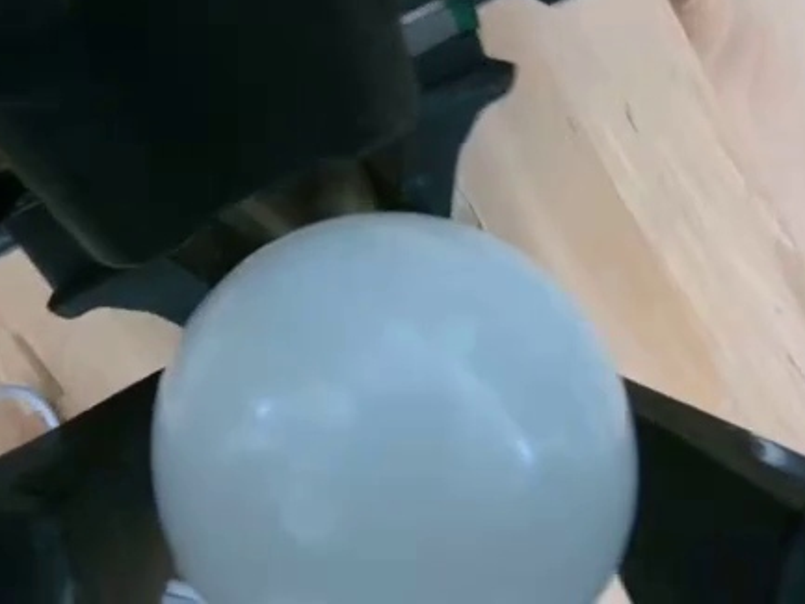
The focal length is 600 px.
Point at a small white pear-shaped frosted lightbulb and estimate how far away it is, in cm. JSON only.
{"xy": [395, 458], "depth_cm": 6.7}
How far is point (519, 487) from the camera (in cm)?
6.8
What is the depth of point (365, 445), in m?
0.067
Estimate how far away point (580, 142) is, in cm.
20.0
